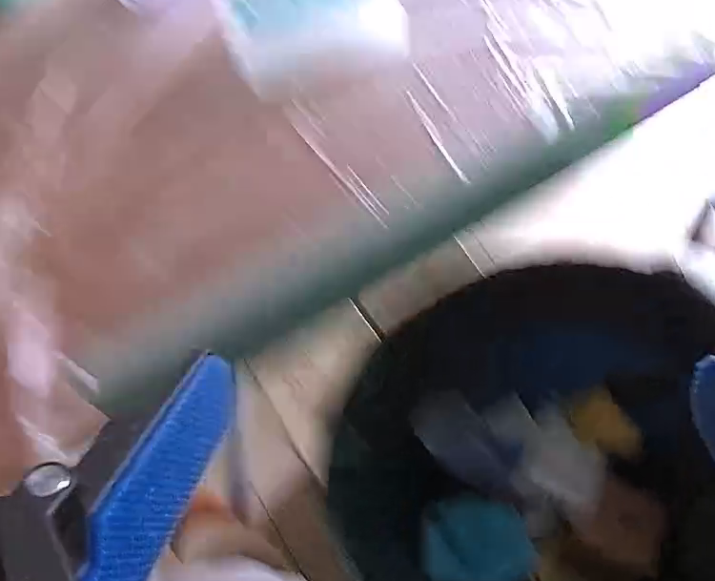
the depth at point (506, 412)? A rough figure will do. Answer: Relative to the camera, point (506, 412) sits at a depth of 16 inches.
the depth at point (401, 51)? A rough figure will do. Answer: Relative to the camera, point (401, 51) sits at a depth of 10 inches.
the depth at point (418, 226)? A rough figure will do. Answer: Relative to the camera, point (418, 226) sits at a depth of 7 inches.
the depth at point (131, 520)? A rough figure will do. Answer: Relative to the camera, point (131, 520) sits at a depth of 3 inches.
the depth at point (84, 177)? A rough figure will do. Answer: Relative to the camera, point (84, 177) sits at a depth of 10 inches.
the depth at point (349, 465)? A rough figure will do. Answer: Relative to the camera, point (349, 465) sits at a depth of 11 inches.
